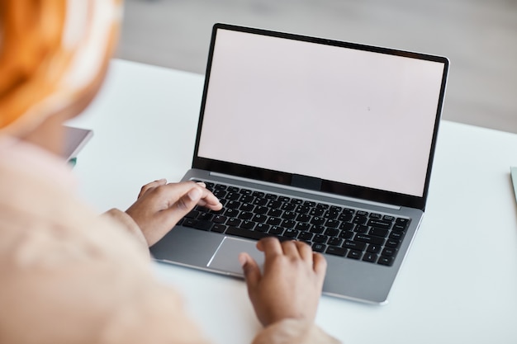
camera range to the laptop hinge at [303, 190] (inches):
59.5
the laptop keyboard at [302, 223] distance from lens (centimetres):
142.9
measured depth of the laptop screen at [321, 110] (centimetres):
151.6
